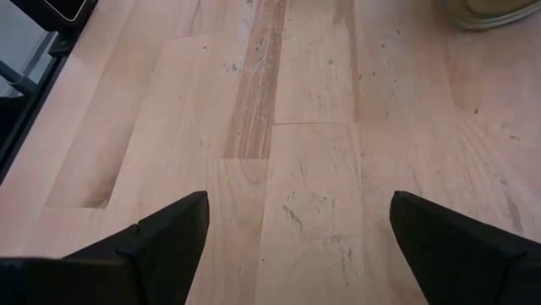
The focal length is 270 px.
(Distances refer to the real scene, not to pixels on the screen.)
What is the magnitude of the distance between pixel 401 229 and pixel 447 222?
2.3cm

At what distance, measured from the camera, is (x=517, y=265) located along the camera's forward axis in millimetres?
56

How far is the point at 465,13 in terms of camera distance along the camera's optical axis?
6.15 inches

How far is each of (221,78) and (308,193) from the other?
0.315 feet

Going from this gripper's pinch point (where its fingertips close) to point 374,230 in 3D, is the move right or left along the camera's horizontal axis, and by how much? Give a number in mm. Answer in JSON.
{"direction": "right", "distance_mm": 34}

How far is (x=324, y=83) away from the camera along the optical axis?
0.158 meters

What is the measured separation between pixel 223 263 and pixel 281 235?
3.0 centimetres

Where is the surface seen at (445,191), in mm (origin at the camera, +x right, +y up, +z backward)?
(76, -16, -120)

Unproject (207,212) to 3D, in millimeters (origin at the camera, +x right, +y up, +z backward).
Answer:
(-24, -22, -103)

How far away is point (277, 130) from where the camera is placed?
0.498ft

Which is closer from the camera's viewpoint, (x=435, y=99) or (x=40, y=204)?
(x=435, y=99)

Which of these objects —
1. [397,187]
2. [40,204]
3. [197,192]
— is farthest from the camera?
[40,204]

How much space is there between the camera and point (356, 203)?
4.94 inches

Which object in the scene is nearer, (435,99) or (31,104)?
(435,99)

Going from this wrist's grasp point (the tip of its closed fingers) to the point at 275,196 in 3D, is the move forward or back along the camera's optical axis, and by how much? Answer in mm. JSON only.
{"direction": "forward", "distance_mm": 26}

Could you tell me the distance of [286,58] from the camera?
17.3cm

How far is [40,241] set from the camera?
153mm

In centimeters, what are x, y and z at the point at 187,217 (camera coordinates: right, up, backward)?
(-2.6, -1.9, -8.4)

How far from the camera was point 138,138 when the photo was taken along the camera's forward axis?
0.171 m

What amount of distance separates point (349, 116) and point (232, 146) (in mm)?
66

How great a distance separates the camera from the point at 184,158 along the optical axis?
0.156 metres

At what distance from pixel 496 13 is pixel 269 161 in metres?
0.150

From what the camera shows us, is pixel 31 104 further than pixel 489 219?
Yes

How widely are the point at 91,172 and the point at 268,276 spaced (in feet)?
0.414

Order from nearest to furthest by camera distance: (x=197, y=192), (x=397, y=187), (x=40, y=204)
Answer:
1. (x=197, y=192)
2. (x=397, y=187)
3. (x=40, y=204)

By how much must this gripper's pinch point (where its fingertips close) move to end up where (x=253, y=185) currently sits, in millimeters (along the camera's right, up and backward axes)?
(-20, 2, -31)

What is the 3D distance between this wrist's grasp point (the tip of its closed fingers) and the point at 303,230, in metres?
0.024
